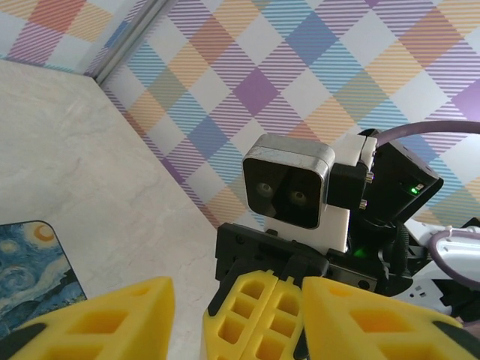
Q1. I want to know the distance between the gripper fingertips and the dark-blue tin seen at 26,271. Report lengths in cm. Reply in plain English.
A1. The gap is 27.4 cm.

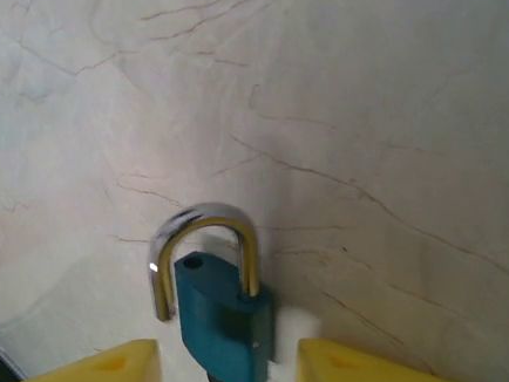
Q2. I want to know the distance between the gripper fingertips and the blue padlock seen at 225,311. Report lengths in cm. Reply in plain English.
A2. The gap is 1.0 cm.

